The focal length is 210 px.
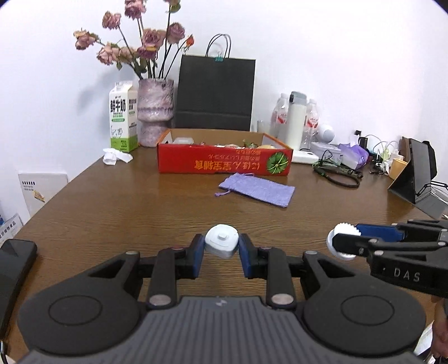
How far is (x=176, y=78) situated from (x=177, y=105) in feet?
0.49

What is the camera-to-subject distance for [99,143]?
0.77m

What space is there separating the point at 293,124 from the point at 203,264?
23.18 inches

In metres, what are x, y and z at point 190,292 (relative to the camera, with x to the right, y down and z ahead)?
(-0.032, 0.107, 0.192)

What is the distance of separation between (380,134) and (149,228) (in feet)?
3.73

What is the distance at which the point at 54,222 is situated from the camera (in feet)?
0.85

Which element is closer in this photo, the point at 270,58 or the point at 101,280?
the point at 101,280

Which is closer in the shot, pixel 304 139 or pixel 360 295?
pixel 360 295

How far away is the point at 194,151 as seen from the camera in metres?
0.46

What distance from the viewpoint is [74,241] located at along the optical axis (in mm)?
231

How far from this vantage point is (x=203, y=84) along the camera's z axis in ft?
2.05

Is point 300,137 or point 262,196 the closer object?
point 262,196

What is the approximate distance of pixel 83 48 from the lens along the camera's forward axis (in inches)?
17.78

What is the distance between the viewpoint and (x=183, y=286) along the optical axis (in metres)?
0.20

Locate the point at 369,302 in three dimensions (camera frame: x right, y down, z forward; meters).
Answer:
(0.047, 0.037, 0.047)

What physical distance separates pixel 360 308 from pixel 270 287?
0.03 m

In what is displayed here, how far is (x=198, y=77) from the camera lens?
61.4 centimetres
